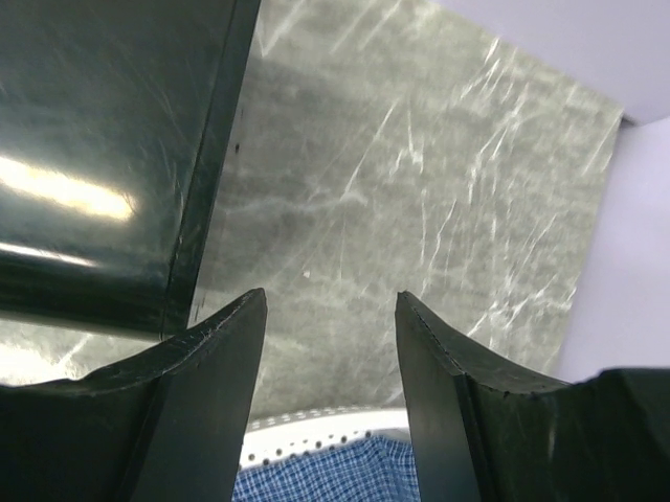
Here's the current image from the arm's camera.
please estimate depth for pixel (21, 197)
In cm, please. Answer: Approximately 12.4 cm.
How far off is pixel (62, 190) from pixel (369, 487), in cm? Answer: They're about 31.1 cm apart.
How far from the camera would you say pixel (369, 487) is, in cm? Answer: It's about 32.9 cm away.
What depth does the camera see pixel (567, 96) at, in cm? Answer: 41.0 cm.
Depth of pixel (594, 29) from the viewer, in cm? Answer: Close to 35.6 cm.
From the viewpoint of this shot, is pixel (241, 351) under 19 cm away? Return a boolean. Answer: True
